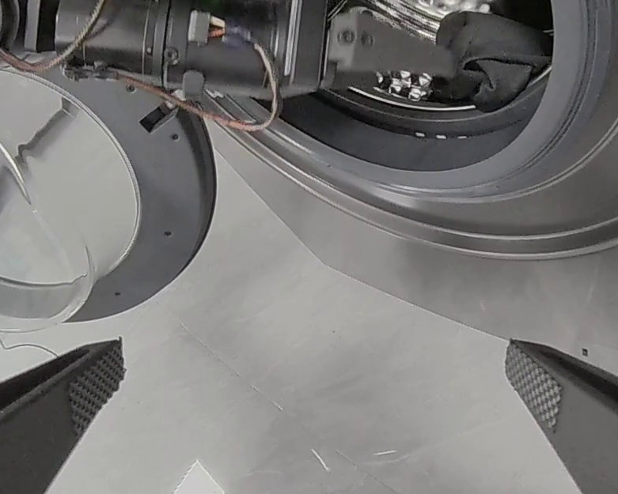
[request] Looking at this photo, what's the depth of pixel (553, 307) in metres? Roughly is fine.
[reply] 0.34 metres
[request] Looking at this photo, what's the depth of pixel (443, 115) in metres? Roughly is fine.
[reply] 0.32 metres
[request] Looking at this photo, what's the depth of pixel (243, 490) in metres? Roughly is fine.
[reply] 0.58 metres
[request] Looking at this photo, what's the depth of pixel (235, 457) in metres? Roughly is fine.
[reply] 0.61 metres
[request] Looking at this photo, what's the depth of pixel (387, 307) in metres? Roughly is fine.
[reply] 0.62 metres
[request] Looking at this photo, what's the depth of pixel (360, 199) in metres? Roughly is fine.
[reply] 0.40 metres
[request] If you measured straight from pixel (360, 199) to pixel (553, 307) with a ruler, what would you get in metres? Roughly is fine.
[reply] 0.20 metres
